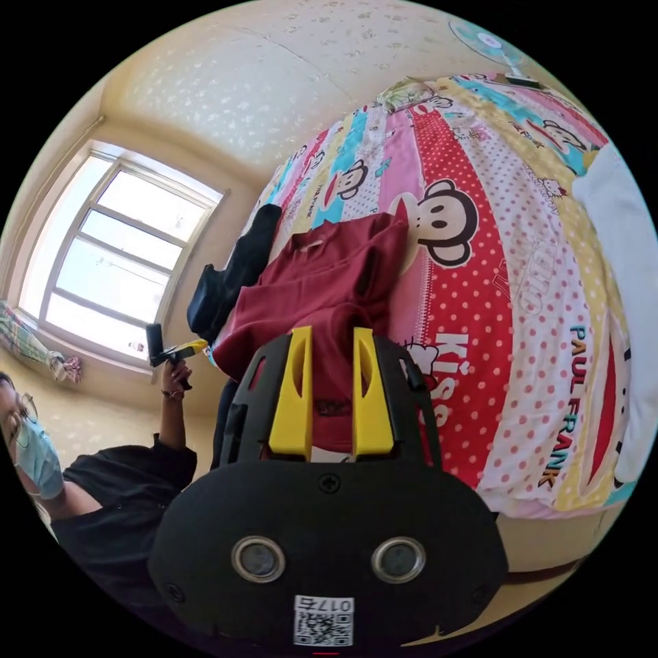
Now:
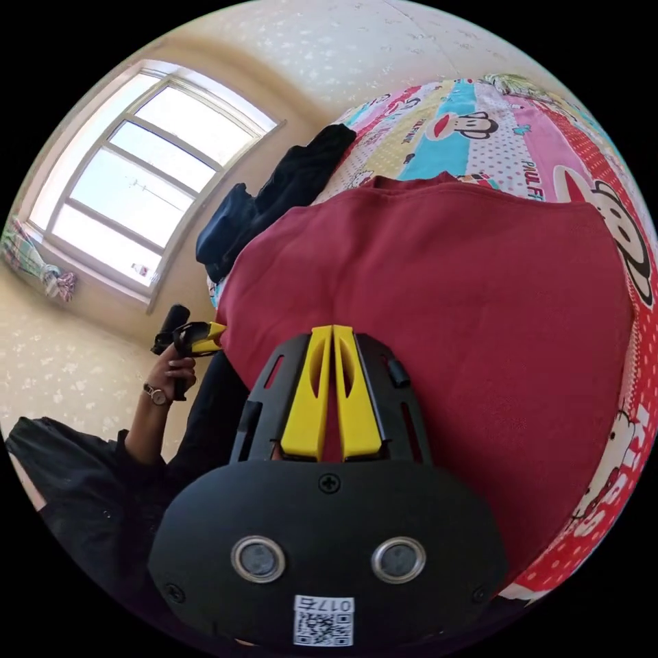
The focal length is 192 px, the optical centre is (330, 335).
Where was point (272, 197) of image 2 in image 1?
[234, 278]
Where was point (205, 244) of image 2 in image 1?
[195, 319]
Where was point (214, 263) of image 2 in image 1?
[205, 331]
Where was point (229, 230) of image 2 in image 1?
[211, 306]
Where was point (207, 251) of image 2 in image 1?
[198, 323]
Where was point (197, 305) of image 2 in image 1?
[195, 367]
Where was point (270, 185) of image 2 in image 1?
[231, 271]
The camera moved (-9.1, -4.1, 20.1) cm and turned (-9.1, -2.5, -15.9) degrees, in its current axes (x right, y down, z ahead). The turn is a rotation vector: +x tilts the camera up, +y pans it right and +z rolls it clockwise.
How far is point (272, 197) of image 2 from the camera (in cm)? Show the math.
In image 1: (234, 278)
Lens distortion: too large to triangulate
Depth by eye ≈ 40.0 cm
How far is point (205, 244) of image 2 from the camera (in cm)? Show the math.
In image 1: (195, 319)
Lens distortion: too large to triangulate
Depth by eye ≈ 49.5 cm
